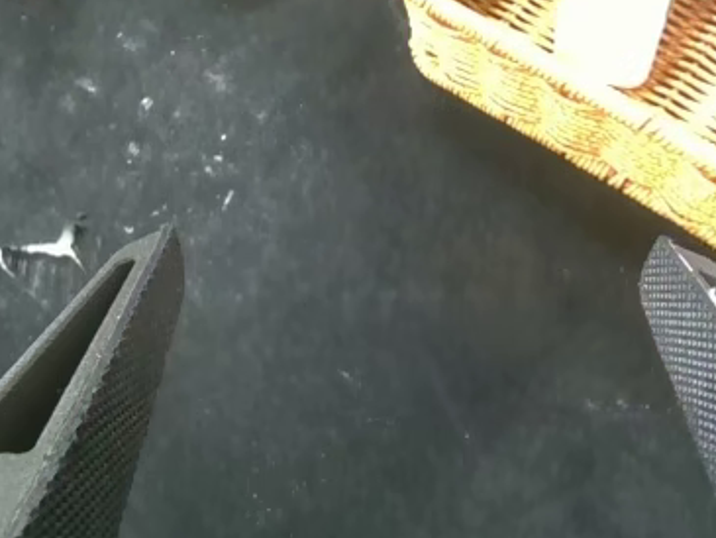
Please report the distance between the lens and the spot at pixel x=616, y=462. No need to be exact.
0.25 meters.
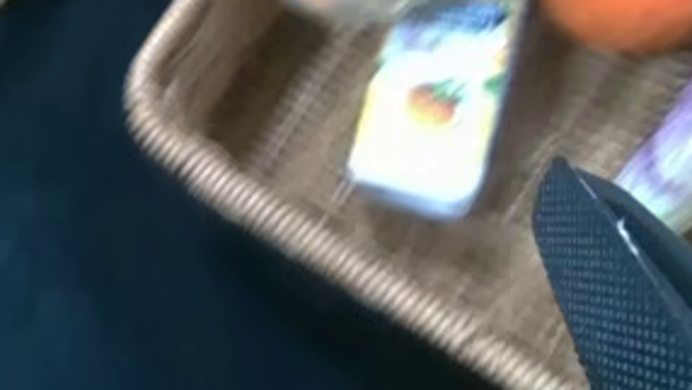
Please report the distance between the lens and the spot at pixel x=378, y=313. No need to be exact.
0.30 meters.
